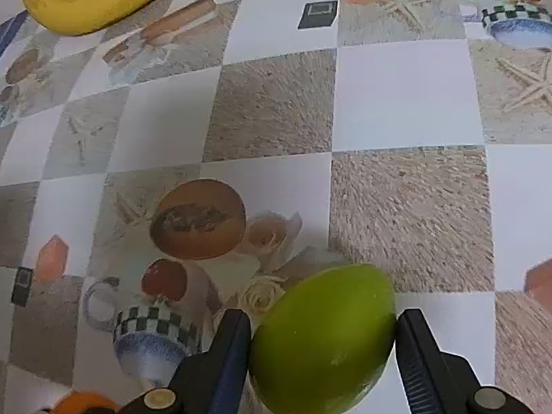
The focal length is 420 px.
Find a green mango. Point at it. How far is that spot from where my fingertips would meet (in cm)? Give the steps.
Where the fingertips would meet: at (322, 328), depth ≈ 12.9 cm
Green mango: at (321, 345), depth ≈ 10.8 cm
Ahead = object depth − fingertip depth = 10.8 − 12.9 = -2.1 cm
Right of the fingertips ≈ -0.1 cm
Down from the fingertips ≈ -0.1 cm
Straight-line distance = √(ahead² + right² + down²) = √((-2.1)² + (-0.1)² + (-0.1)²) = 2.1 cm
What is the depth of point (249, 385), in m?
0.158
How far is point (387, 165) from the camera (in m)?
0.175
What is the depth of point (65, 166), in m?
0.233
